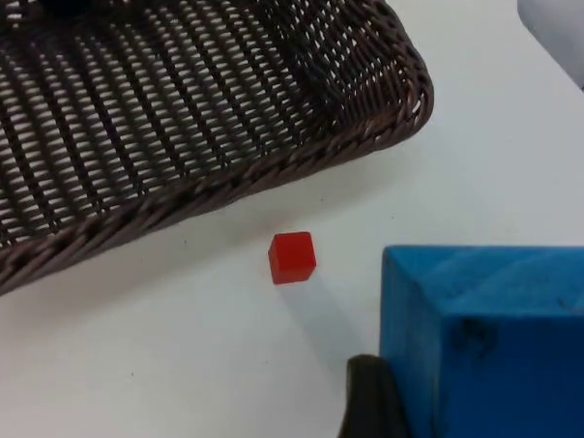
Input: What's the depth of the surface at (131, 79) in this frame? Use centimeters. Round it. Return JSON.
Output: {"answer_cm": 49}
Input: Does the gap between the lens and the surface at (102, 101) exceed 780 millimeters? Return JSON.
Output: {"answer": false}
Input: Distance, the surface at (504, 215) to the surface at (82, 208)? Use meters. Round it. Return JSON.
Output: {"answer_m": 0.35}
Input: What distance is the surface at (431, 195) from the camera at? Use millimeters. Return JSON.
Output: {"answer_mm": 511}
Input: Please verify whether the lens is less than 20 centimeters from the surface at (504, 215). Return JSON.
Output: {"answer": false}
